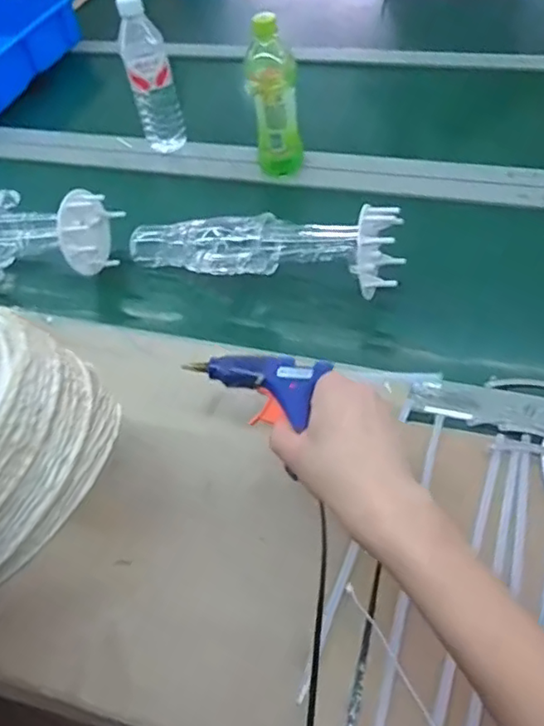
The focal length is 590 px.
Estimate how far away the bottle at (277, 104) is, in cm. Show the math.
Edge pixels: (264, 11), (279, 177)
Physical size ≈ 22.6 cm
Size in pixels = √((279 - 264)² + (177 - 11)²) = 167 px
Distance from the camera = focal length × physical size / size in pixels = 590 × 22.6 / 167 = 79.8 cm
